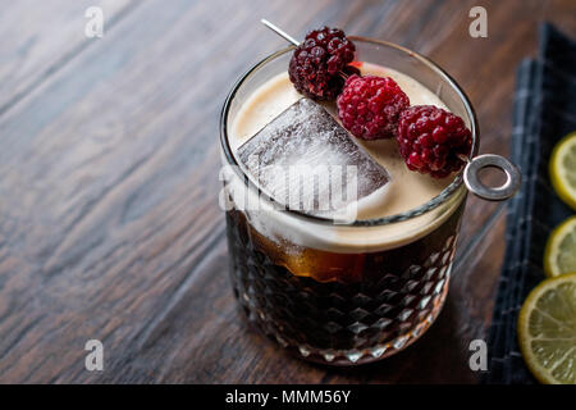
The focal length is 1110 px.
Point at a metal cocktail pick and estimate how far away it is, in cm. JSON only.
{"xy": [470, 162], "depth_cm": 35.8}
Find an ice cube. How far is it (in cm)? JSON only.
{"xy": [310, 162], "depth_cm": 37.2}
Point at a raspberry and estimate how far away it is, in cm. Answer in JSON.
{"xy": [371, 106], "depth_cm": 37.1}
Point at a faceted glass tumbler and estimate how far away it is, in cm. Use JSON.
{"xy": [351, 273], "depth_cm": 37.6}
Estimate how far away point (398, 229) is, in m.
0.363
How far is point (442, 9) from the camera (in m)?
0.520
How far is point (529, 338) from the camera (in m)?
0.419
